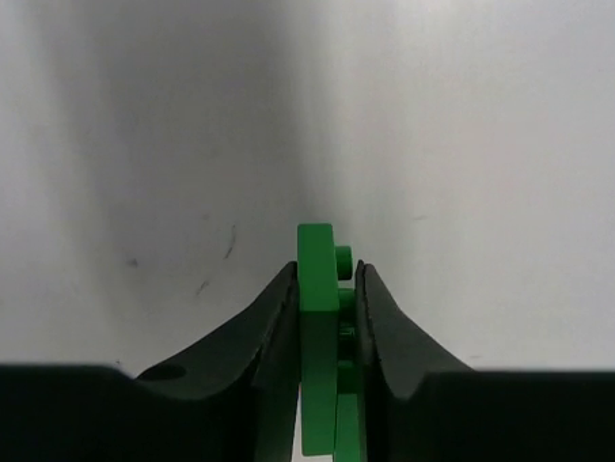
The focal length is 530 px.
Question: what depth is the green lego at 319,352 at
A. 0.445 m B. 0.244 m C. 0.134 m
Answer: C

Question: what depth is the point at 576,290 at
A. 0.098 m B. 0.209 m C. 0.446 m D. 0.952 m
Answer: B

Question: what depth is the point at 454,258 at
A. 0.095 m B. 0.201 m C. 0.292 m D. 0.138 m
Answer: B

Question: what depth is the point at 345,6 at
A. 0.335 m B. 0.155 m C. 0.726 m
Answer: B

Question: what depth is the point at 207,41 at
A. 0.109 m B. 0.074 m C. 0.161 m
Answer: C

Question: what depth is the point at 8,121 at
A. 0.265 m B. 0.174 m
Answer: B

